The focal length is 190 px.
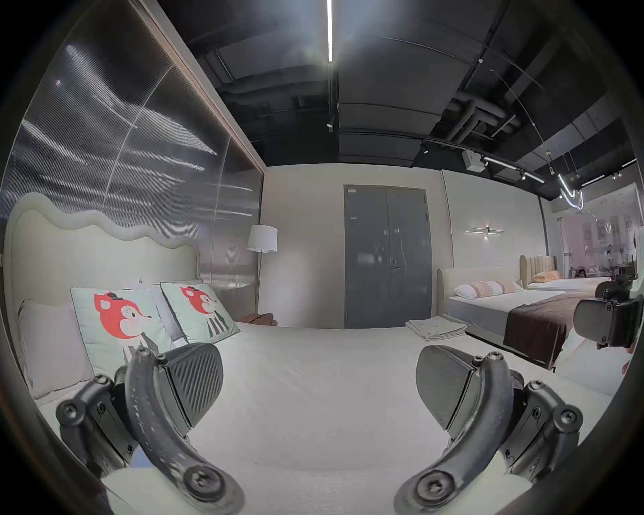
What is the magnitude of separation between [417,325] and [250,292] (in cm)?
223.8

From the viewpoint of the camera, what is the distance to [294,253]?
291.7cm

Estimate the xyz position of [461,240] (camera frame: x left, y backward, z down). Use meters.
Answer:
(-2.422, -2.765, -0.293)

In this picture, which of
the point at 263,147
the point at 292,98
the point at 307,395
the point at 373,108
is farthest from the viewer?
the point at 263,147

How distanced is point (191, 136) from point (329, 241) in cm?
228.4

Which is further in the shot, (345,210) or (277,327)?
(345,210)

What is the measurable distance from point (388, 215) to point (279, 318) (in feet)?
7.839

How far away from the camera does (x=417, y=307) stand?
9.004 feet

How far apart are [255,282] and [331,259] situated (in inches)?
48.14

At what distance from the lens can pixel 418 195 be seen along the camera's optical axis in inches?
114.27

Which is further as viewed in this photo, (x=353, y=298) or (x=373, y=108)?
(x=353, y=298)

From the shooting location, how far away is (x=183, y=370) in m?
0.063

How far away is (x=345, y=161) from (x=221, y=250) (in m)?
2.421

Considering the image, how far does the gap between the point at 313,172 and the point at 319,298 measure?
2069 millimetres

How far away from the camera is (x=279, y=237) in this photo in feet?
9.692

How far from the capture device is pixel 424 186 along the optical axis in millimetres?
2911

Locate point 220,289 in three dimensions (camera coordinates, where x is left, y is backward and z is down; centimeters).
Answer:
(110.7, -186.5, 35.4)

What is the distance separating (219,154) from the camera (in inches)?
68.30

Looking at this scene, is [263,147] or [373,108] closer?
[373,108]

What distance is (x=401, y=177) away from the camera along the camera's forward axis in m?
2.949

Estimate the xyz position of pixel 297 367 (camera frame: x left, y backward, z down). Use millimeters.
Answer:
(104, -686, 452)

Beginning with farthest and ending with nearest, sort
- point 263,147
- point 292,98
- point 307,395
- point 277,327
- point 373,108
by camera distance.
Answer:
point 263,147, point 292,98, point 373,108, point 277,327, point 307,395

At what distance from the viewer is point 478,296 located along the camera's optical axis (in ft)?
6.764
